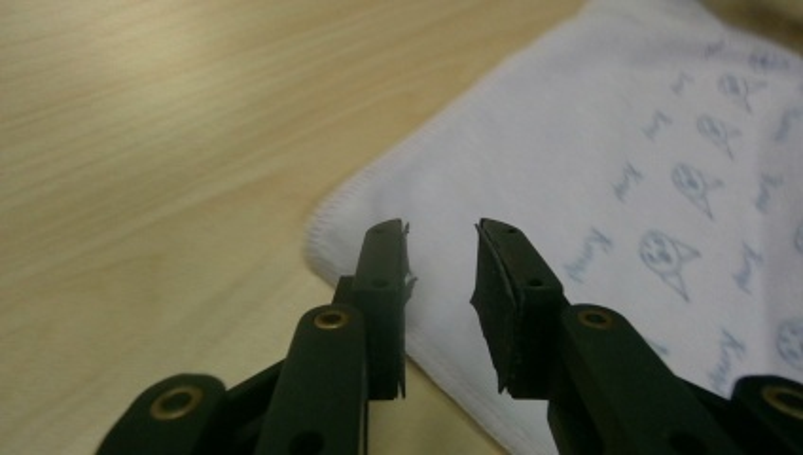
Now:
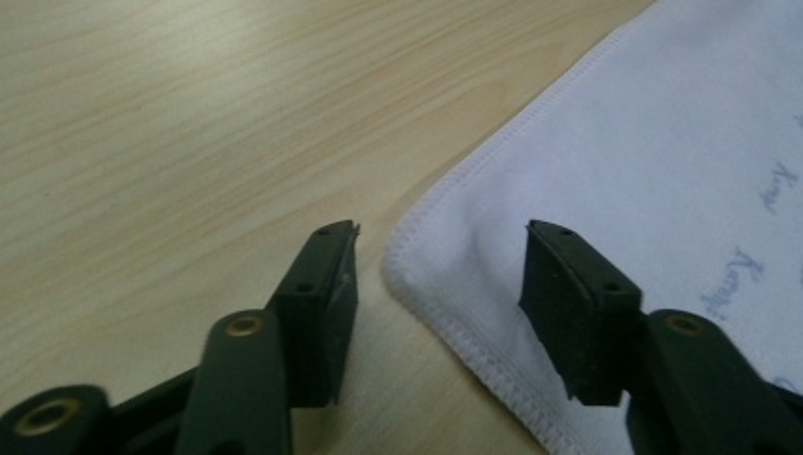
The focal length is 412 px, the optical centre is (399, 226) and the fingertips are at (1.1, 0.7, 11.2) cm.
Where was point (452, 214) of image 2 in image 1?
[363, 203]
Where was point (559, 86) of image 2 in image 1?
[459, 99]
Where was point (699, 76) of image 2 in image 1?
[574, 95]
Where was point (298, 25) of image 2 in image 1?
[236, 41]
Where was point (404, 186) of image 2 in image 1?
[324, 175]
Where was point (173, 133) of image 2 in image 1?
[120, 126]
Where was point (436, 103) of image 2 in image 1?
[356, 108]
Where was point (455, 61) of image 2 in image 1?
[374, 75]
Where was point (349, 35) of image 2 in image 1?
[282, 50]
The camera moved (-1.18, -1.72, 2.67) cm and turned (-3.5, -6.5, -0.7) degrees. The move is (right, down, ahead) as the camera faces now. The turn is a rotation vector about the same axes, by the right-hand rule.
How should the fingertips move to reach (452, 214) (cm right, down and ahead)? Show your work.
In image 1: (363, 203)
Lens distortion: small
Corrected for the turn = (363, 203) rotated by (3.5, 6.5, 0.7) degrees = (410, 178)
Disparity in x = 410 - 452 = -42 px
Pixels from centre = 410 - 399 = 11 px
Depth = (focal length × move right - pixels from centre × move ahead) / disparity = (412 × (-1.18) - 11 × 2.67) / (-42) = (-486.16 - 29.37) / (-42) = -515.53 / (-42) = 12.3 cm
Right of the camera = (x - centre x) × depth / focal length = (452 - 399) × 12.3 / 412 = 1.6 cm
Down from the camera = (y - centre y) × depth / focal length = (214 - 226) × 12.3 / 412 = -0.4 cm
From the fingertips = (right, down, depth) - fingertips = (1.6, -0.4, 12.3) - (1.1, 0.7, 11.2) = (0.5, -1.1, 1.1) cm
Would the fingertips close on that exact spot? maybe
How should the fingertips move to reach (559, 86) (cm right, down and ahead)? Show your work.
In image 1: (459, 99)
Lens distortion: small
Corrected for the turn = (459, 99) rotated by (3.5, 6.5, 0.7) degrees = (511, 68)
Disparity in x = 511 - 559 = -48 px
Pixels from centre = 511 - 399 = 112 px
Depth = (focal length × move right - pixels from centre × move ahead) / disparity = (412 × (-1.18) - 112 × 2.67) / (-48) = (-486.16 - 299.04) / (-48) = -785.2 / (-48) = 16.4 cm
Right of the camera = (x - centre x) × depth / focal length = (559 - 399) × 16.4 / 412 = 6.4 cm
Down from the camera = (y - centre y) × depth / focal length = (86 - 226) × 16.4 / 412 = -5.6 cm
From the fingertips = (right, down, depth) - fingertips = (6.4, -5.6, 16.4) - (1.1, 0.7, 11.2) = (5.3, -6.3, 5.2) cm
Would the fingertips close on that exact spot? no
